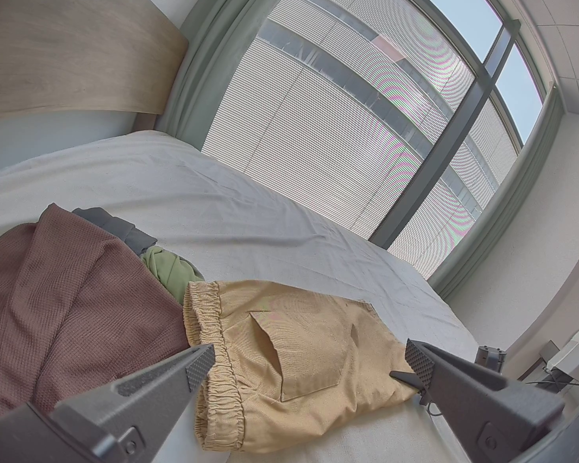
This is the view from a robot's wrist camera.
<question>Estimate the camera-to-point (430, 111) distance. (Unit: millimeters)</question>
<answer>1115</answer>
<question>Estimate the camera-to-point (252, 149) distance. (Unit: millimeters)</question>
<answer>1119</answer>
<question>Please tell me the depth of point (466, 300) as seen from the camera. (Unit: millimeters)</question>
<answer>1489</answer>
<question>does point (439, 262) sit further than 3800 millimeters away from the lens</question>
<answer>no</answer>
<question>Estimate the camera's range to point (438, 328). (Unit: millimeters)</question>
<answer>647</answer>
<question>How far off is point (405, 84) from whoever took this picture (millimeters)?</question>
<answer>1026</answer>
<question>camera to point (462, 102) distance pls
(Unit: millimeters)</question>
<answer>1078</answer>
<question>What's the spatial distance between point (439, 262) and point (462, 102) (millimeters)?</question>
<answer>1366</answer>
